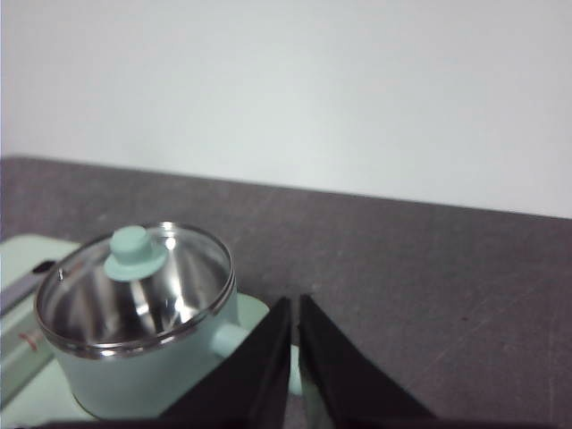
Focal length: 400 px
The surface at (466,313) is how far from the camera in meters? A rough figure will do.

0.50m

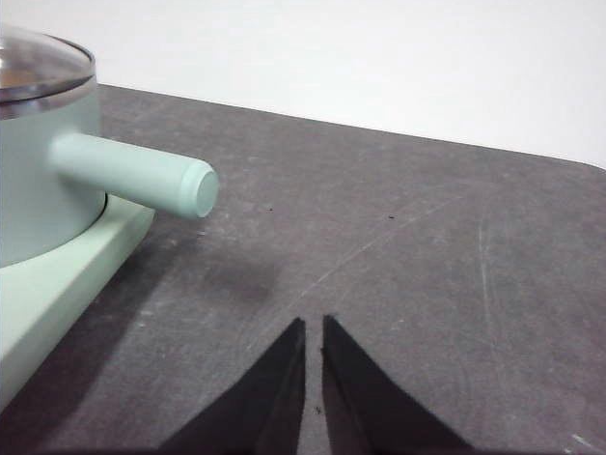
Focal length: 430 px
The surface at (385,291) is how far from the camera in meters? A rough figure will do.

0.35m

